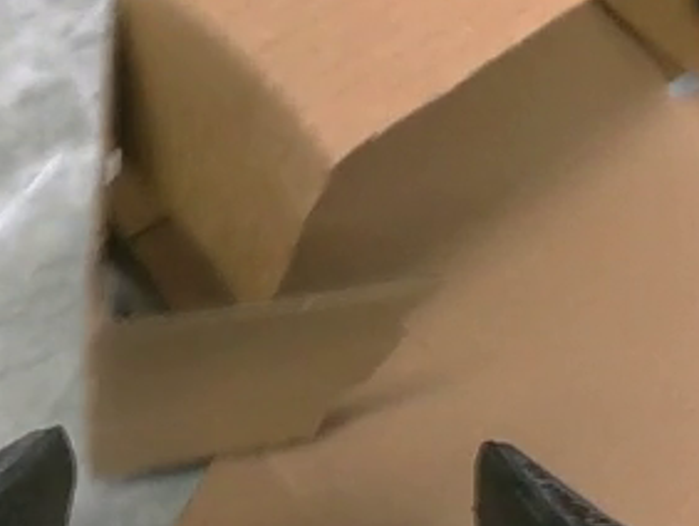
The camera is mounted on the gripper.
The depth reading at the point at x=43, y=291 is twenty-three centimetres.
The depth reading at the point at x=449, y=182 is twenty-seven centimetres.
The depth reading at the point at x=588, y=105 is twenty-nine centimetres.
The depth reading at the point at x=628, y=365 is twenty-seven centimetres.
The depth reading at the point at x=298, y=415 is twenty-two centimetres.
